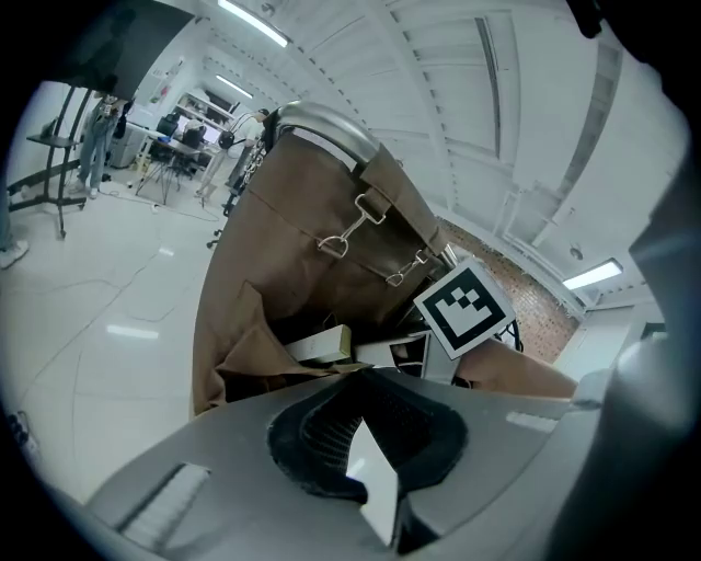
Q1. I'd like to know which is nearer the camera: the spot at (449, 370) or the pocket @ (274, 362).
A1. spot at (449, 370)

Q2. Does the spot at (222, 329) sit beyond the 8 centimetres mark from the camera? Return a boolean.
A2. True

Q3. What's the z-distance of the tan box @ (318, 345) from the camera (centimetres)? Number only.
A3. 16.1

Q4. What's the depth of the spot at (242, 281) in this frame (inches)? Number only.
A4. 5.9

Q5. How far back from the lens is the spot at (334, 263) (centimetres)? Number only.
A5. 17.0

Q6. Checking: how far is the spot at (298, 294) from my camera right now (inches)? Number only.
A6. 7.1

